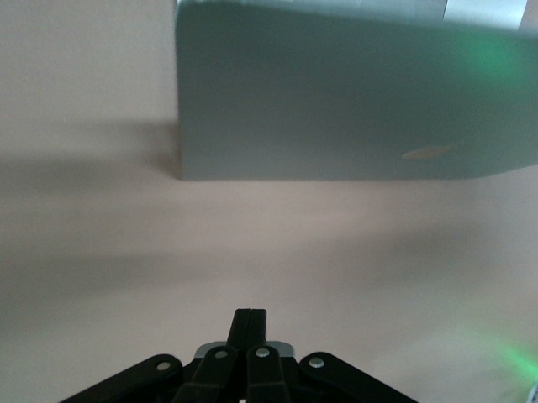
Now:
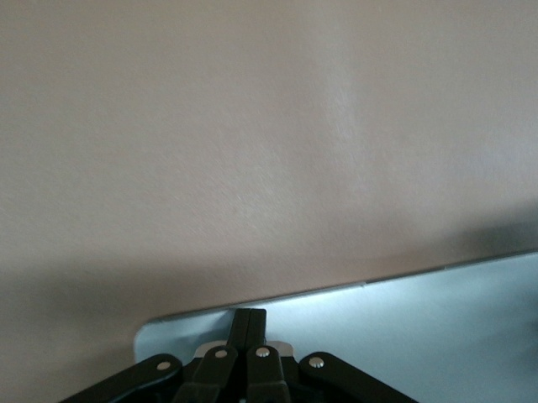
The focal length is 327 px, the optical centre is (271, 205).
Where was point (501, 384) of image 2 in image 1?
[434, 22]
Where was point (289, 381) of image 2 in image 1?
on the gripper
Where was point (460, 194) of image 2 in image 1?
out of view
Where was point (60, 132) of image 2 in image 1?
out of view
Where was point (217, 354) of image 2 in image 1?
on the gripper
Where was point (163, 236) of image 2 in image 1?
out of view
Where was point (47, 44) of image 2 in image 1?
out of view
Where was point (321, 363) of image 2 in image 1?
on the gripper
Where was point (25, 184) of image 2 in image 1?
out of view
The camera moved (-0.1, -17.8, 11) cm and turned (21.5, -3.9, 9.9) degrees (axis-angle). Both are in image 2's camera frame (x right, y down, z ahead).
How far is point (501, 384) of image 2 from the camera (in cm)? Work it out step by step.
Match in image 1: (434, 22)
Lens distortion: small
Without the rotation = (434, 22) rotated by (-21.5, 3.9, -9.9) degrees = (418, 134)
Shift in y = 134 - 384 = -250 px
Pixels from centre = 134 - 205 = -71 px
Depth = (focal length * move down - pixels from centre * move ahead) / shift = (327 * (-17.8) - (-71) * 11) / (-250) = (-5820.6 - (-781)) / (-250) = -5039.6 / (-250) = 20.2 cm
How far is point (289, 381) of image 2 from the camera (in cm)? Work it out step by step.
Match in image 1: it moves with the camera, so can't triangulate
Estimated depth: about 10.8 cm
